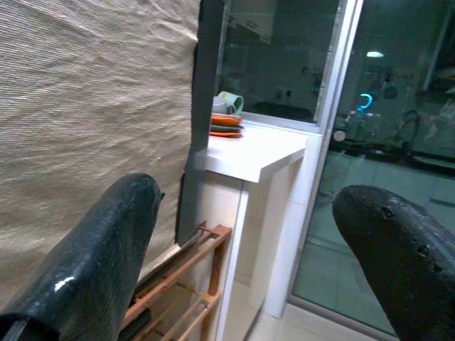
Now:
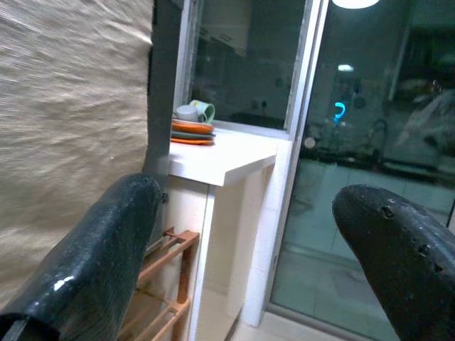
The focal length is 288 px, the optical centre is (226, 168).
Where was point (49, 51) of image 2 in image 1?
[109, 55]
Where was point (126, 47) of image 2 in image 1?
[175, 46]
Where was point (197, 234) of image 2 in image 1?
[230, 229]
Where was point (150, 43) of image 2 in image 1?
[196, 41]
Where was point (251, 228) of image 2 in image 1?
[276, 221]
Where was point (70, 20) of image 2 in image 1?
[127, 22]
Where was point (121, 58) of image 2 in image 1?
[170, 58]
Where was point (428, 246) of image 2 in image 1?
on the gripper
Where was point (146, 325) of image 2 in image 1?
[181, 316]
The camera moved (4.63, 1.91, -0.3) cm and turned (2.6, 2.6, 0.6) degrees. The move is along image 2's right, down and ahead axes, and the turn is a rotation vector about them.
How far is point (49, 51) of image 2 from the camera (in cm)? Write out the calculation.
Same point in image 1: (109, 55)
Lens distortion: small
Corrected for the turn = (109, 55) rotated by (-2.6, -2.6, -0.6) degrees = (94, 69)
Shift in x = 94 − 49 = 45 px
Pixels from centre = 94 − 226 = -132 px
Depth = (focal length × move right − pixels from centre × move ahead) ÷ shift = (288 × 4.63 − (-132) × (-0.3)) ÷ 45 = (1333.44 − 39.6) ÷ 45 = 1293.84 ÷ 45 = 28.8 cm
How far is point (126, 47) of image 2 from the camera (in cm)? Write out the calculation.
Same point in image 1: (175, 46)
Lens distortion: small
Corrected for the turn = (175, 46) rotated by (-2.6, -2.6, -0.6) degrees = (161, 61)
Shift in x = 161 − 126 = 35 px
Pixels from centre = 161 − 226 = -65 px
Depth = (focal length × move right − pixels from centre × move ahead) ÷ shift = (288 × 4.63 − (-65) × (-0.3)) ÷ 35 = (1333.44 − 19.5) ÷ 35 = 1313.94 ÷ 35 = 37.5 cm
